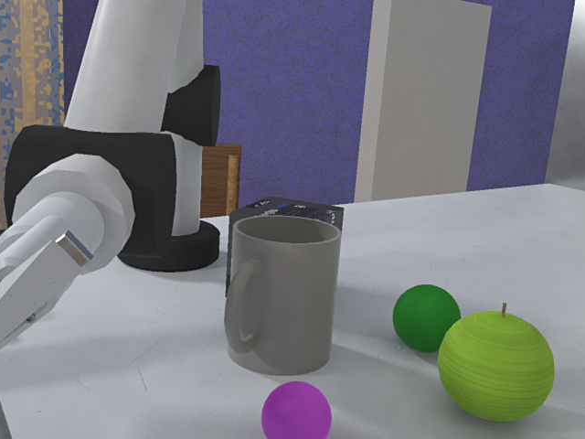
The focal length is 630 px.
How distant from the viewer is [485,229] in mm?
975

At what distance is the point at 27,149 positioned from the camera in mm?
411

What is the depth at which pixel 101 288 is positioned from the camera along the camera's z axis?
0.619 m

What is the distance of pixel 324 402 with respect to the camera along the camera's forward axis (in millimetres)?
373

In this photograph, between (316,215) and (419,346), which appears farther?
(316,215)

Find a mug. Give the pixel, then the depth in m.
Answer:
[281,294], 0.457 m

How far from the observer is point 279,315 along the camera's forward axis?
1.513 ft

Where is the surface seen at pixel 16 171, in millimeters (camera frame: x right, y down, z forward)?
(-177, -31, 404)

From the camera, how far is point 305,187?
2.825 meters

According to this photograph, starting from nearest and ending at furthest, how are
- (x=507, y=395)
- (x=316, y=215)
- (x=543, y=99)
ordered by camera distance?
(x=507, y=395) < (x=316, y=215) < (x=543, y=99)

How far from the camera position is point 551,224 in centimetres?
103.9

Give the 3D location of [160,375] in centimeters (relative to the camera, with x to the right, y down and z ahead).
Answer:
(-9.7, 11.4, 46.1)

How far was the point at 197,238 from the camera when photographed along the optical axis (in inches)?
27.11

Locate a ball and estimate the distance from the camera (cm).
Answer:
(424, 316), 50.3 cm

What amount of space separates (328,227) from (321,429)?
0.186 meters

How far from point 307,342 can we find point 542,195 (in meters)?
0.981

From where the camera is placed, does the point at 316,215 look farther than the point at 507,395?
Yes

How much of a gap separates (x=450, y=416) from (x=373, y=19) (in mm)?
1805

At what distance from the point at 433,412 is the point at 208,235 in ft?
1.138
